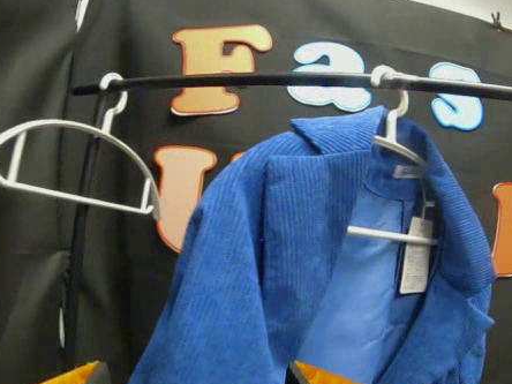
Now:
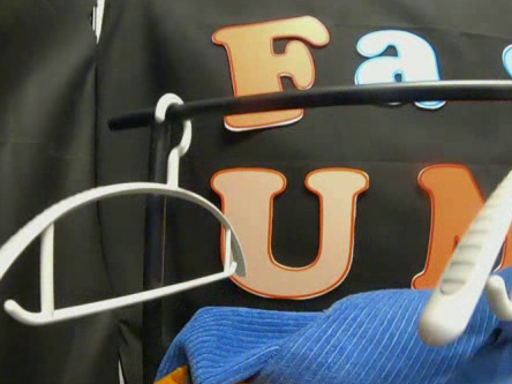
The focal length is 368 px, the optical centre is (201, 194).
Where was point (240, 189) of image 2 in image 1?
[177, 163]
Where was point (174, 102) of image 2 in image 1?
[116, 78]
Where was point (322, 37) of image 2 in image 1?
[266, 44]
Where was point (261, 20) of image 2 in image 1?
[216, 25]
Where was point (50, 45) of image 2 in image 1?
[37, 30]
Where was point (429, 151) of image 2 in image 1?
hidden
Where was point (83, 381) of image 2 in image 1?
[27, 321]
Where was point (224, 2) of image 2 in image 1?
[188, 7]
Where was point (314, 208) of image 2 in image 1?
hidden
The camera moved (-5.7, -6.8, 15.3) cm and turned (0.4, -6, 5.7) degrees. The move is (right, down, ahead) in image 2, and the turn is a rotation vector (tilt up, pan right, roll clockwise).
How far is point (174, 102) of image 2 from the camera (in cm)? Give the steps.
In image 1: (116, 78)
Lens distortion: too large to triangulate
Depth ≈ 31.5 cm
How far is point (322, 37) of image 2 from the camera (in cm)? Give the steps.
In image 1: (266, 44)
Lens distortion: too large to triangulate
Depth ≈ 78.6 cm
